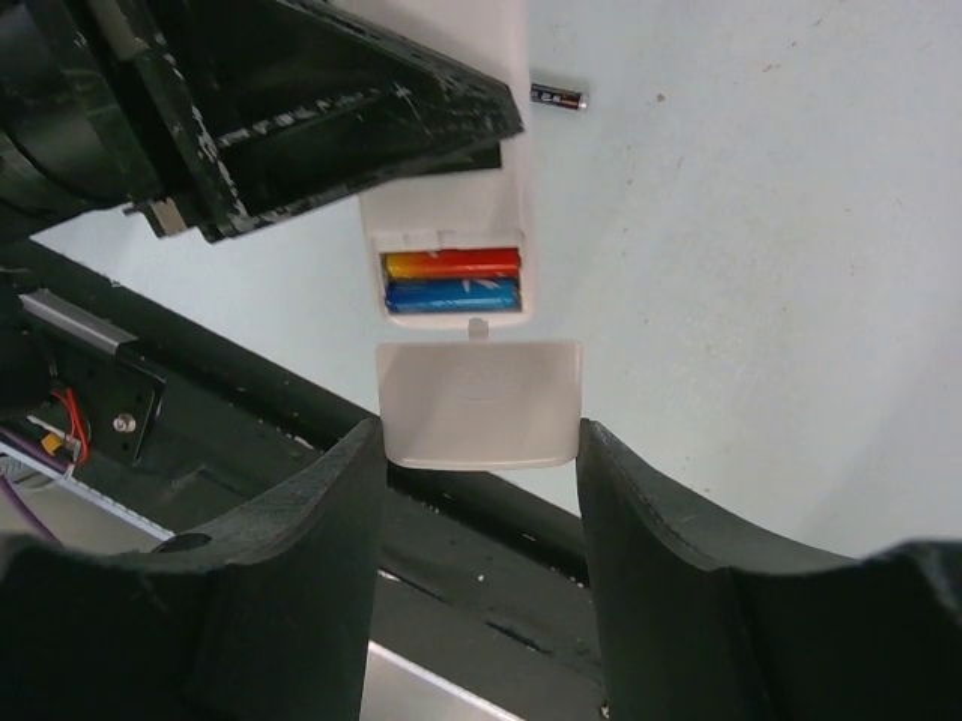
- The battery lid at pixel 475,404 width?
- About 3.3 cm across.
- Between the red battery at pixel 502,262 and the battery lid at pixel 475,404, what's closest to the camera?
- That would be the battery lid.
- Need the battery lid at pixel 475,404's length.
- About 4.8 cm.
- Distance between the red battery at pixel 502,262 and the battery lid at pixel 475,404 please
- Looks like 5.6 cm.
